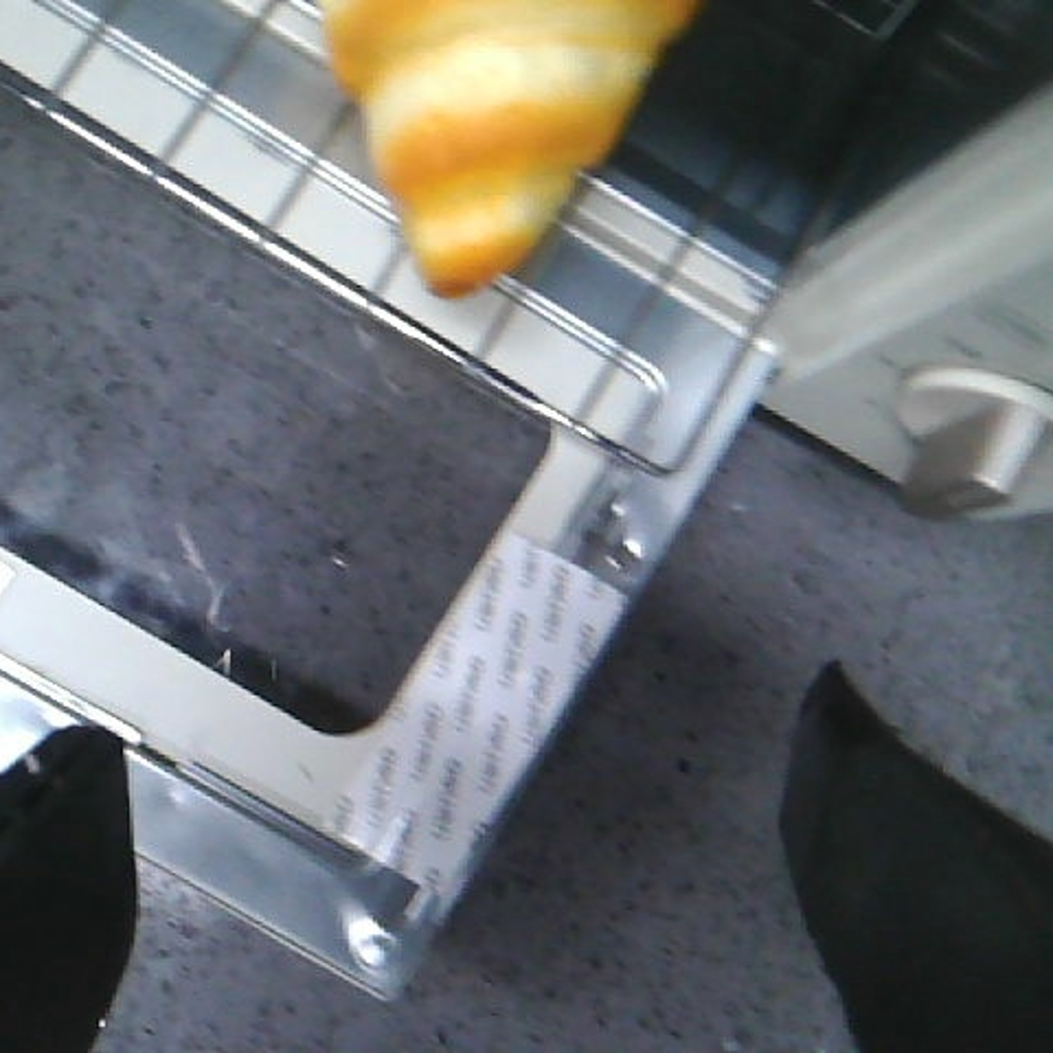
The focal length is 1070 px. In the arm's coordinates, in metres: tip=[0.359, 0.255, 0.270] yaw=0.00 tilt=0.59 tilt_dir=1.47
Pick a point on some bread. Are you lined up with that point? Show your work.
Bread: at (490, 99)
Where the gripper would land: (418, 776)
Offset right in the picture ≈ 0.012 m
Offset up in the picture ≈ 0.107 m
Picture right, in the arm's axes = (cos(yaw), sin(yaw)) = (cos(0.00), sin(0.00)) = (1.000, 0.000)
Picture up, in the arm's axes = (-sin(yaw), cos(yaw)) = (0.000, 1.000)
Move = offset right · picture right + offset up · picture up = 0.012 · (1.000, 0.000) + 0.107 · (0.000, 1.000) = (0.012, 0.107) m
New position = tip + move = (0.359, 0.255) + (0.012, 0.107) = (0.371, 0.362) m
Length of the move = √(0.012² + 0.107²) = 0.108 m
Lined up (within 0.02 m)? 0.108 ≥ 0.02, so no
